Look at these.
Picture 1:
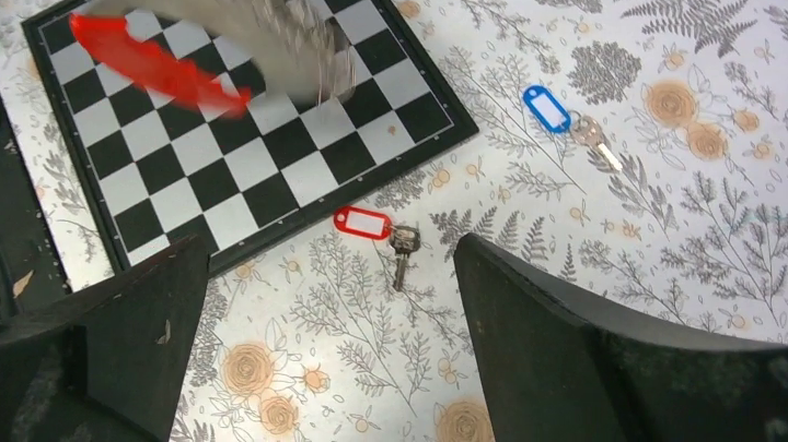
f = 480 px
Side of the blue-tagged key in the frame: right.
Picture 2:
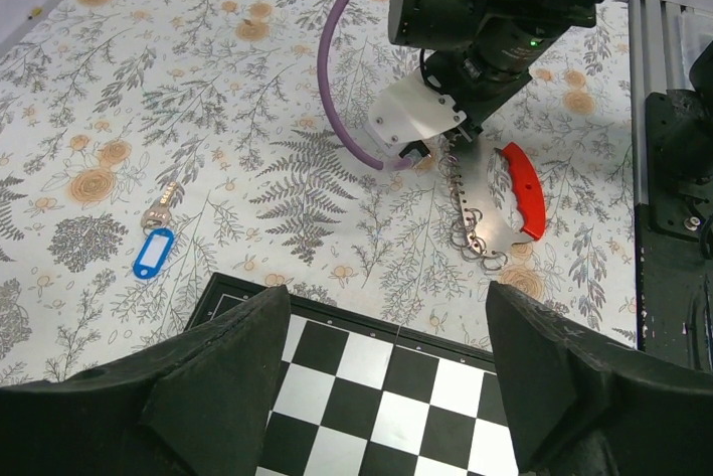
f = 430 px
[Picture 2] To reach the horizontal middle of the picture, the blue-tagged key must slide right.
